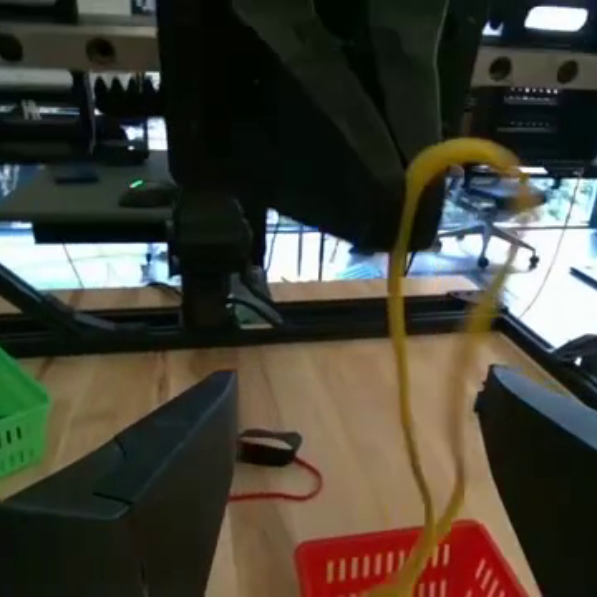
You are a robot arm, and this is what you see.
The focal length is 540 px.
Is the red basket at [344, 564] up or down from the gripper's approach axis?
down
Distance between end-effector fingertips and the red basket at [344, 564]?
231 millimeters
